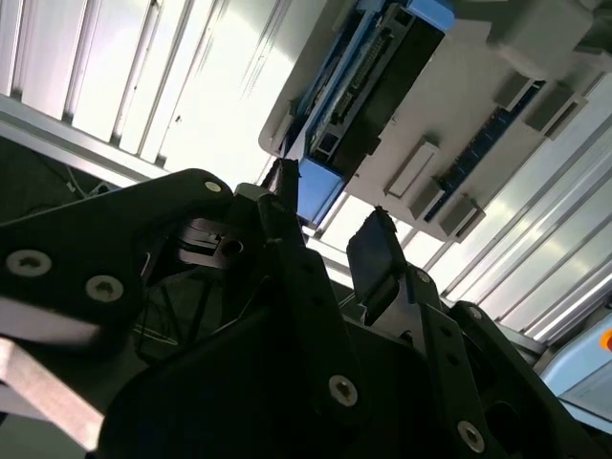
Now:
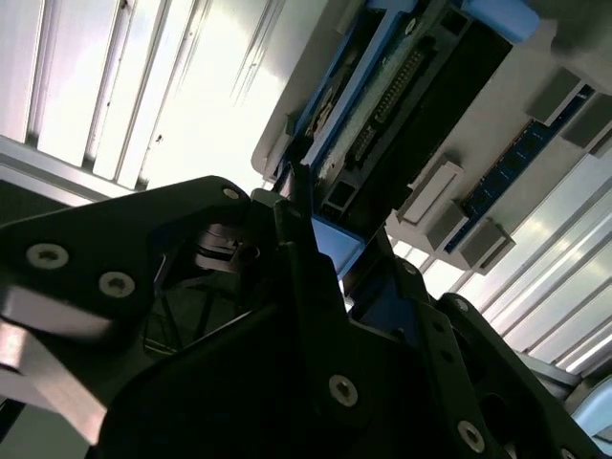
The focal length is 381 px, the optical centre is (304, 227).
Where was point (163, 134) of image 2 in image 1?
[181, 115]
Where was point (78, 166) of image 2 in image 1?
[107, 142]
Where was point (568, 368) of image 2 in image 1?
[535, 337]
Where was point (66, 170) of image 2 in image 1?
[95, 145]
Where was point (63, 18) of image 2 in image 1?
[102, 13]
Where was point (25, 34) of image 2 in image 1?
[68, 26]
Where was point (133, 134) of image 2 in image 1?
[156, 114]
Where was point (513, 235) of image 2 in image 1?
[485, 209]
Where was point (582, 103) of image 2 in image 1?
[537, 92]
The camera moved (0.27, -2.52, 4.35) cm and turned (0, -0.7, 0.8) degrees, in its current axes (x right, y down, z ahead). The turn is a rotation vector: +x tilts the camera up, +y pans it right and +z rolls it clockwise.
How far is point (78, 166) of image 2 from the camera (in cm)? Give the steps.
Match in image 1: (107, 142)
Lens distortion: small
Without the rotation = (107, 142) rotated by (0, 0.7, -0.8) degrees = (112, 145)
Parallax in x = 112 - 78 = 34 px
Pixels from centre = 112 - 304 = -192 px
Depth = (focal length * move right - pixels from centre * move ahead) / parallax = (381 * 0.27 - (-192) * 4.35) / 34 = (102.87 - (-835.2)) / 34 = 938.07 / 34 = 27.6 cm
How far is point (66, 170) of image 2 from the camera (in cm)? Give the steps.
Match in image 1: (95, 145)
Lens distortion: small
Without the rotation = (95, 145) rotated by (0, 0.7, -0.8) degrees = (100, 148)
Parallax in x = 100 - 66 = 34 px
Pixels from centre = 100 - 304 = -204 px
Depth = (focal length * move right - pixels from centre * move ahead) / parallax = (381 * 0.27 - (-204) * 4.35) / 34 = (102.87 - (-887.4)) / 34 = 990.27 / 34 = 29.1 cm
